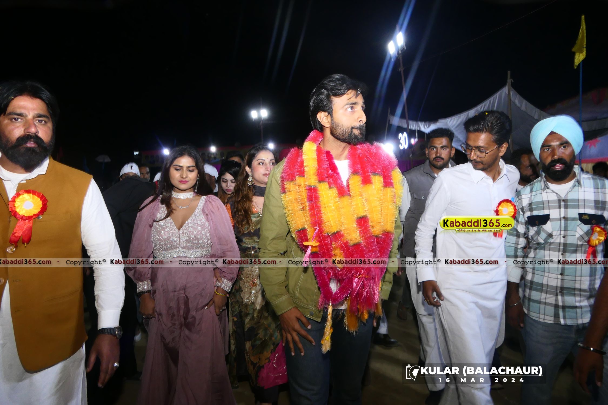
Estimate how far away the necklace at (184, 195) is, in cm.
214.0
